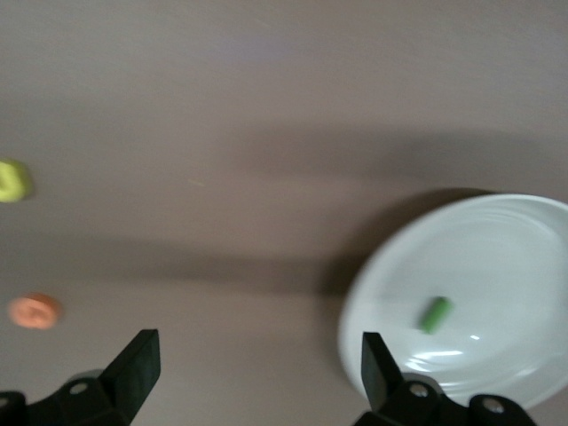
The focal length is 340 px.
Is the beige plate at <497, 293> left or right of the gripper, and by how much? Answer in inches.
6.9 in right

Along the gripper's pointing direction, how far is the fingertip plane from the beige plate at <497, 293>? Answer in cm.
9.6 cm

